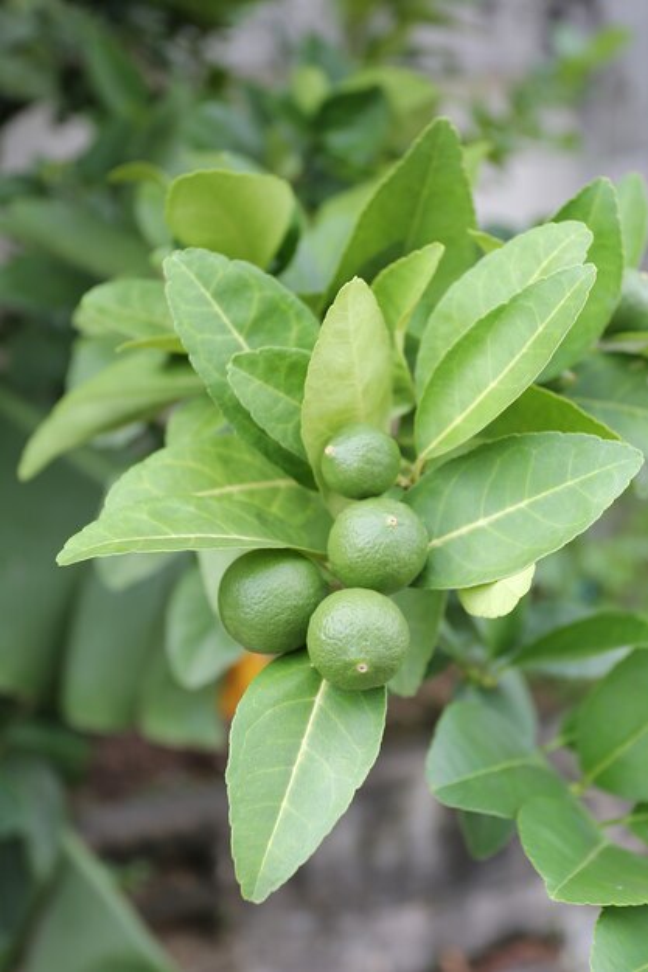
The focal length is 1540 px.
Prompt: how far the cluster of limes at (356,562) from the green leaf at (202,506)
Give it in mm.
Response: 44 millimeters

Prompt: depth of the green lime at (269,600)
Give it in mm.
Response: 411 millimeters

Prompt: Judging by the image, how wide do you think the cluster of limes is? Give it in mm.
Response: 62 millimeters

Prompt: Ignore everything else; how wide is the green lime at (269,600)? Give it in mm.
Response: 29 millimeters

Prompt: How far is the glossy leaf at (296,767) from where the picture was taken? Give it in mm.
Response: 395 millimeters

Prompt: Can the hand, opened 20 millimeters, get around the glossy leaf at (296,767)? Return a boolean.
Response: False

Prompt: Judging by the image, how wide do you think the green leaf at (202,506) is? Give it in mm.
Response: 31 millimeters

